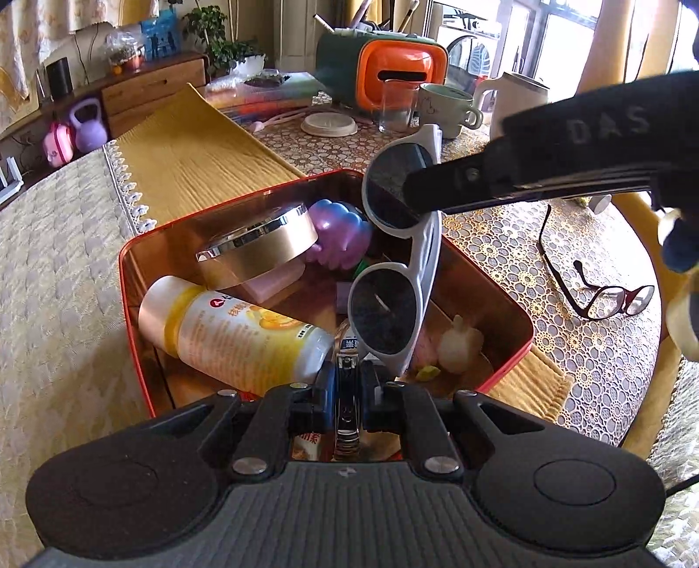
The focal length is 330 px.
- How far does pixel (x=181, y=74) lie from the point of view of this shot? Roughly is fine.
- About 1.09 metres.
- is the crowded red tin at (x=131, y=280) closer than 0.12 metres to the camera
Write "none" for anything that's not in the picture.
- Nope.
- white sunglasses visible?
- Yep.
